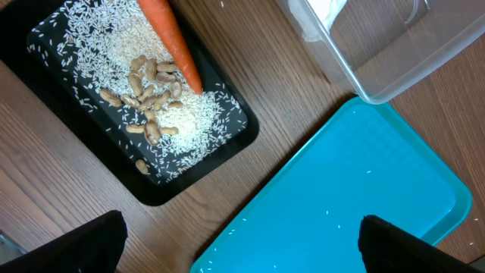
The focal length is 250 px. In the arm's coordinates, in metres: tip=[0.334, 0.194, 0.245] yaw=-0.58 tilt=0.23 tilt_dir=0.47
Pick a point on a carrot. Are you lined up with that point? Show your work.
Carrot: at (167, 19)
Spot straight below the gripper: (221, 114)
Error right in the picture ≈ -0.060 m
Error up in the picture ≈ 0.112 m
Picture right, in the arm's axes = (cos(yaw), sin(yaw)) = (cos(-0.58), sin(-0.58)) = (0.836, -0.548)
Picture up, in the arm's axes = (-sin(yaw), cos(yaw)) = (0.548, 0.836)
Move = error right · picture right + error up · picture up = -0.060 · (0.836, -0.548) + 0.112 · (0.548, 0.836) = (0.011, 0.127) m
Target = tip + move = (0.334, 0.194) + (0.011, 0.127) = (0.345, 0.321) m
Distance to move = √(0.011² + 0.127²) = 0.127 m
Lined up (within 0.02 m)? 0.127 ≥ 0.02, so no
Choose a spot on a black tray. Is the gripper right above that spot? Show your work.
Black tray: at (23, 14)
Spot straight below the gripper: (221, 114)
Error right in the picture ≈ -0.222 m
Error up in the picture ≈ 0.115 m
Picture right, in the arm's axes = (cos(yaw), sin(yaw)) = (cos(-0.58), sin(-0.58)) = (0.836, -0.548)
Picture up, in the arm's axes = (-sin(yaw), cos(yaw)) = (0.548, 0.836)
Move = error right · picture right + error up · picture up = -0.222 · (0.836, -0.548) + 0.115 · (0.548, 0.836) = (-0.123, 0.218) m
Target = tip + move = (0.334, 0.194) + (-0.123, 0.218) = (0.211, 0.412) m
Distance to move = √((-0.123)² + 0.218²) = 0.250 m
Lined up (within 0.02 m)? 0.250 ≥ 0.02, so no
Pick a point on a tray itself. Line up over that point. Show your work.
Tray itself: at (366, 170)
Spot straight below the gripper: (221, 114)
Error right in the picture ≈ 0.223 m
Error up in the picture ≈ -0.088 m
Picture right, in the arm's axes = (cos(yaw), sin(yaw)) = (cos(-0.58), sin(-0.58)) = (0.836, -0.548)
Picture up, in the arm's axes = (-sin(yaw), cos(yaw)) = (0.548, 0.836)
Move = error right · picture right + error up · picture up = 0.223 · (0.836, -0.548) + (-0.088) · (0.548, 0.836) = (0.138, -0.196) m
Target = tip + move = (0.334, 0.194) + (0.138, -0.196) = (0.472, -0.002) m
Distance to move = √(0.138² + (-0.196)²) = 0.240 m
Lined up to begin with (within 0.02 m)? 0.240 ≥ 0.02, so no
